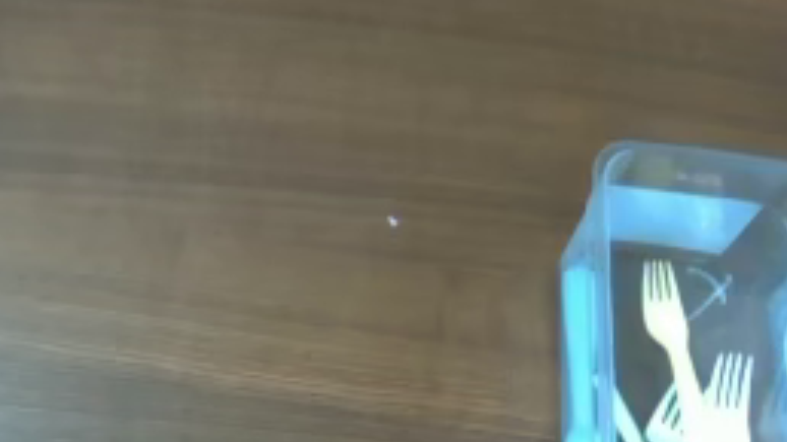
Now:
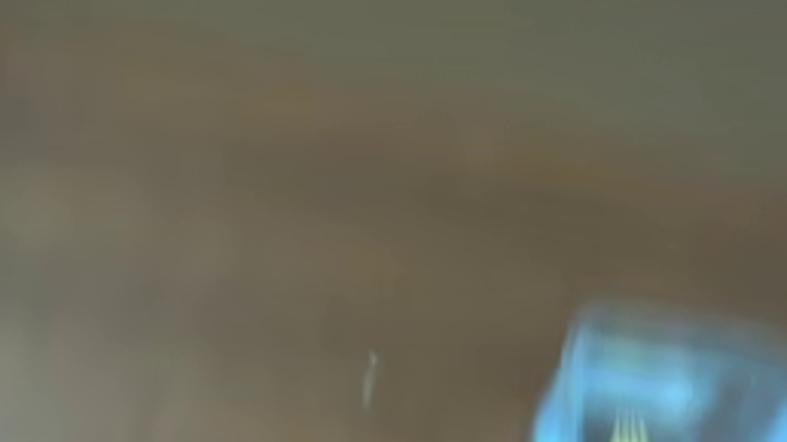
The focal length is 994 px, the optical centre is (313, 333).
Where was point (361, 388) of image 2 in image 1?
[384, 226]
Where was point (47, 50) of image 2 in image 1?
out of view
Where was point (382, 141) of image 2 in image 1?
out of view
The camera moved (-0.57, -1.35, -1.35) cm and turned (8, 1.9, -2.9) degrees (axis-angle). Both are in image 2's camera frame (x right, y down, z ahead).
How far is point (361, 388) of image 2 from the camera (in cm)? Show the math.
Same point in image 1: (384, 226)
Lens distortion: small
Without the rotation = (384, 226) rotated by (-8, -1.9, 2.9) degrees = (352, 368)
Disparity in y = 368 - 388 = -20 px
Pixels from centre = 368 - 333 = 35 px
Depth = (focal length · move down - pixels from centre · move ahead) / disparity = (994 · (-1.35) - 35 · (-1.35)) / (-20) = (-1341.9 - (-47.25)) / (-20) = -1294.65 / (-20) = 64.7 cm
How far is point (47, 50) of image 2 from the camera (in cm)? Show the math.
Same point in image 1: out of view, so can't triangulate
Estimated depth ≈ 76.3 cm
